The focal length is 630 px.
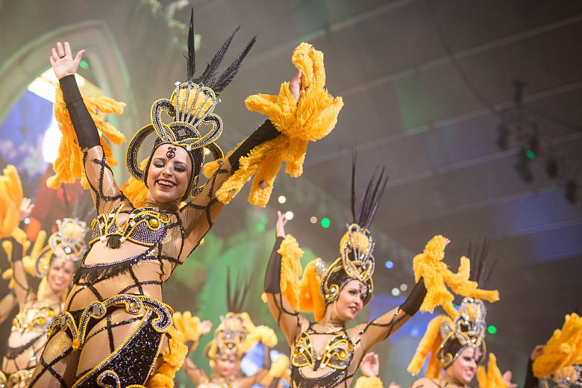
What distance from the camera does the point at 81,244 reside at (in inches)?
170

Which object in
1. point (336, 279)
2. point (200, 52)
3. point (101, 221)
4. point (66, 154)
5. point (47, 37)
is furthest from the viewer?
point (200, 52)

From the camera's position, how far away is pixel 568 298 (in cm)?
1086

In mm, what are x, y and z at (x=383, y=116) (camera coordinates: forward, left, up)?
(7898, -1149, 963)

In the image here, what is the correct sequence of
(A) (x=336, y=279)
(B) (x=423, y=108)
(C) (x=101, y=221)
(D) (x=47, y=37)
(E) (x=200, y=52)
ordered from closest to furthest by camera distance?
1. (C) (x=101, y=221)
2. (A) (x=336, y=279)
3. (D) (x=47, y=37)
4. (E) (x=200, y=52)
5. (B) (x=423, y=108)

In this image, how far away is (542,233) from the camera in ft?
33.8

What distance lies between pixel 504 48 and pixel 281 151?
203 inches

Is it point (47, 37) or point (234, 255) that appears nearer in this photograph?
point (47, 37)

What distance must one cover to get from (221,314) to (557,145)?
196 inches

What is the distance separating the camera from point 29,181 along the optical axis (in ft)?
16.2

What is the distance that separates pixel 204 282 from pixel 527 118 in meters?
4.50

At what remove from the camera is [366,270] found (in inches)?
152

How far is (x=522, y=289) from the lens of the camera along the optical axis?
35.8 ft

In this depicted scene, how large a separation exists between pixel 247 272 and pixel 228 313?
1227 mm

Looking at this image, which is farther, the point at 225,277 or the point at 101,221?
the point at 225,277

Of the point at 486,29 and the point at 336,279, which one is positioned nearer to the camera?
the point at 336,279

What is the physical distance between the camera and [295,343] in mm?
3656

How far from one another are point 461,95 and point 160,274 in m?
6.07

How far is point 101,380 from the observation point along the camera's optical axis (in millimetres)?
2019

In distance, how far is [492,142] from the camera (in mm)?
8349

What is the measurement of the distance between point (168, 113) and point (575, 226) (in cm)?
884

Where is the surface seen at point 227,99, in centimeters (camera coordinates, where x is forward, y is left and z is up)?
(656, 67, 98)

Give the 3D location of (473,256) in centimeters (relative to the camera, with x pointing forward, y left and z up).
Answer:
(1048, -302, -103)
